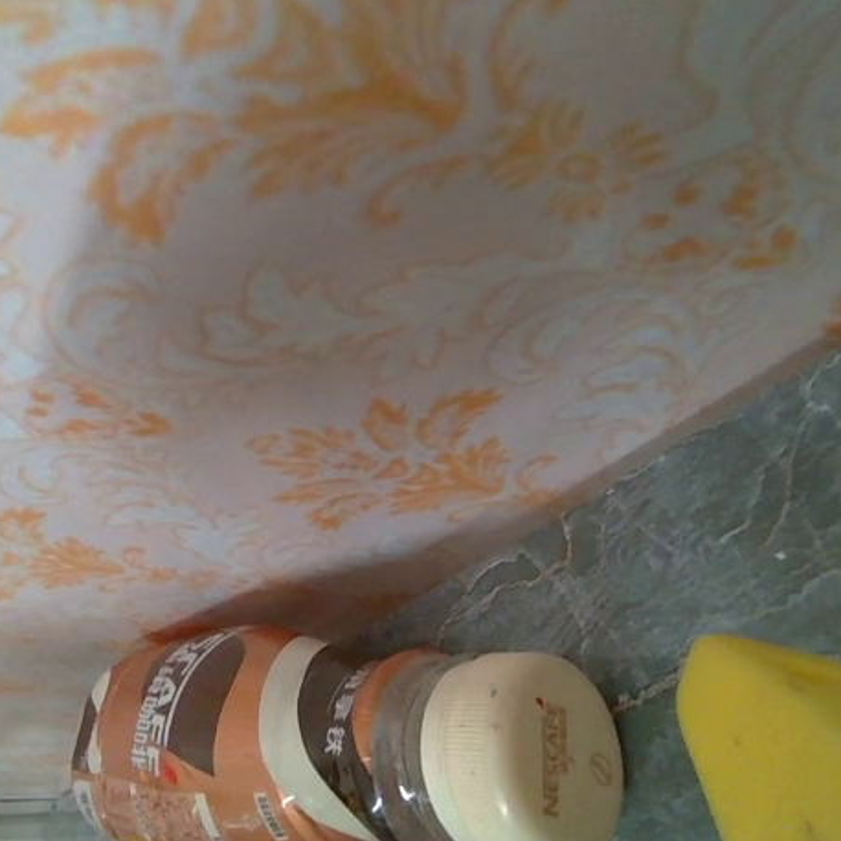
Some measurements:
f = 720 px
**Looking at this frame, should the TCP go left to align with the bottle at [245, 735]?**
yes

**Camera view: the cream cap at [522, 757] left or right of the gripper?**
right

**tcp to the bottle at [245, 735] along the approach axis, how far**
1.3 in

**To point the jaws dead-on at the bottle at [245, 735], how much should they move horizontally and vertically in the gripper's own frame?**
0.6 in to the left; 2.2 in down

